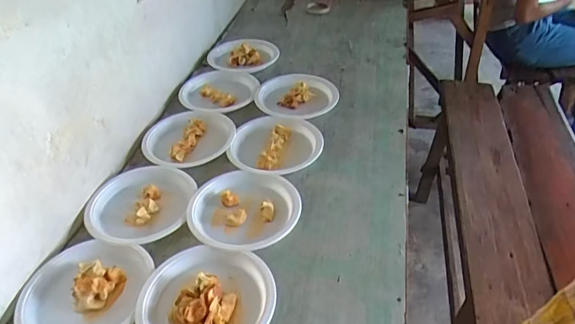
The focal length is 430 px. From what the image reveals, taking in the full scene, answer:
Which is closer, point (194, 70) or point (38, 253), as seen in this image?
point (38, 253)

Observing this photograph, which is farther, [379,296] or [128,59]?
[128,59]

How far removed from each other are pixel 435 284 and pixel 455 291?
4.29 inches

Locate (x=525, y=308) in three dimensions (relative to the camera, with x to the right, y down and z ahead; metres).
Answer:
(0.494, 0.303, 0.897)

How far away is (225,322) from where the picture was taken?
634 millimetres

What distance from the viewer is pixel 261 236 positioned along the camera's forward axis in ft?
2.571

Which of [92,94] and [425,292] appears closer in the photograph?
[92,94]

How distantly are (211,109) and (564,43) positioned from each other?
1484 mm

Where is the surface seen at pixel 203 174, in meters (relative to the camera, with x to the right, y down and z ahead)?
(-0.175, 0.027, 0.906)

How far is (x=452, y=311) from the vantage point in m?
1.488

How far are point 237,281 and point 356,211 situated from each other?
0.254 metres

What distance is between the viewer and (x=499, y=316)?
87.8 centimetres

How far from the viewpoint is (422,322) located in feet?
4.890

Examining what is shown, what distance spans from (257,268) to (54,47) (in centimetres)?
50.0

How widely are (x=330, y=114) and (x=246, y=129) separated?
0.215 metres

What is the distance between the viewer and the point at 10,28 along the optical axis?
2.067 ft

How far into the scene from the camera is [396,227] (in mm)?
765

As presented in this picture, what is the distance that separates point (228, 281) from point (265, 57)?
93.6 centimetres

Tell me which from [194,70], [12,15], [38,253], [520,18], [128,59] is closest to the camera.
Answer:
[12,15]

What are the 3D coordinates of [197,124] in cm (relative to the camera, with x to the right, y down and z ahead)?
(-21.9, -9.1, 105.1)

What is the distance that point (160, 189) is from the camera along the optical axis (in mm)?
872

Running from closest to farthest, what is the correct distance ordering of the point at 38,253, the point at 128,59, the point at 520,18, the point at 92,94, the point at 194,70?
the point at 38,253
the point at 92,94
the point at 128,59
the point at 194,70
the point at 520,18

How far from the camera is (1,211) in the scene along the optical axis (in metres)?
0.640
